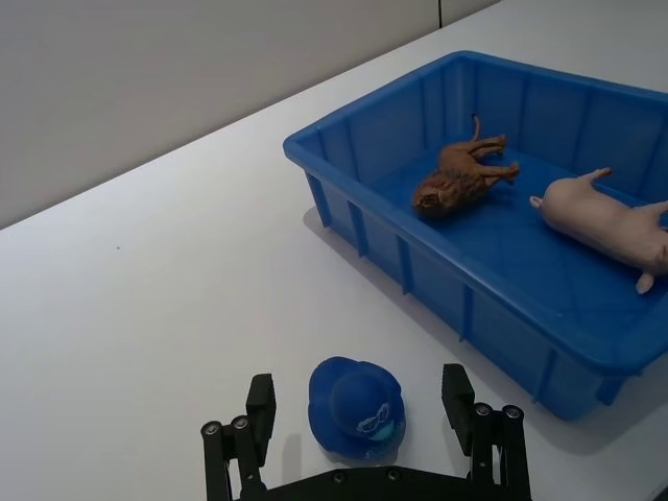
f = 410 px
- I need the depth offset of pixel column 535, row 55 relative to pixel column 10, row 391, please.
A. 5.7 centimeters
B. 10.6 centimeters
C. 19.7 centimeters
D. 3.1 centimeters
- C.
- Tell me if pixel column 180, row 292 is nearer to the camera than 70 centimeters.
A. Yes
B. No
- A.
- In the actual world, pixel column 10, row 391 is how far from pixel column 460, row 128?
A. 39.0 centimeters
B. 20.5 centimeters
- A.
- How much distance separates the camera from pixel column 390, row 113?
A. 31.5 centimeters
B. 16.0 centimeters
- A.
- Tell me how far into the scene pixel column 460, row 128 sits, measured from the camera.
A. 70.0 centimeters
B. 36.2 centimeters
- B.
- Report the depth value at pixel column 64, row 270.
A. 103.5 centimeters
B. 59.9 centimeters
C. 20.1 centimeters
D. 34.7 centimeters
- D.
